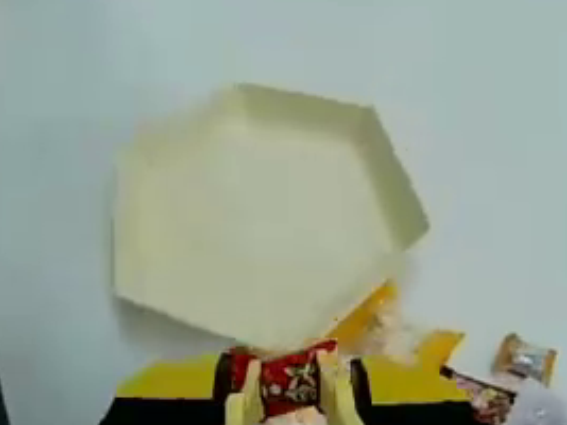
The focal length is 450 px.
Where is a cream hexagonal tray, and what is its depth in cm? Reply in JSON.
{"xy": [268, 205], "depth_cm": 32.1}
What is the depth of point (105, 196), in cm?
33.7
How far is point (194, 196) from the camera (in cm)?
32.8
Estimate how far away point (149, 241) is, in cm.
29.9
